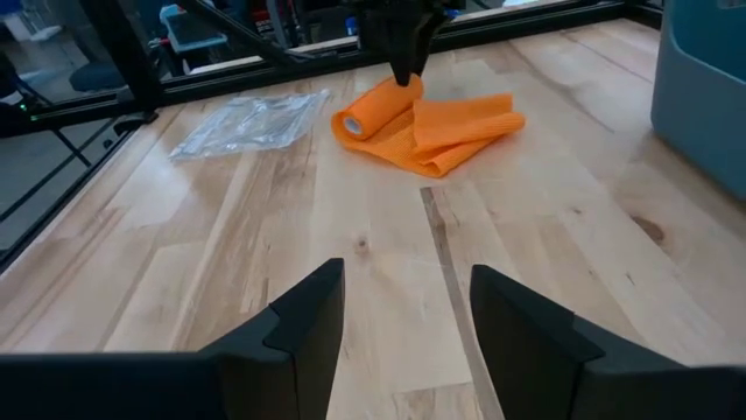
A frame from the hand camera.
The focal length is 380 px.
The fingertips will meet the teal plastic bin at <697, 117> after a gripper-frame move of 21 cm to the right, 3 cm up and 17 cm forward.
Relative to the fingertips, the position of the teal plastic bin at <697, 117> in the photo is higher.
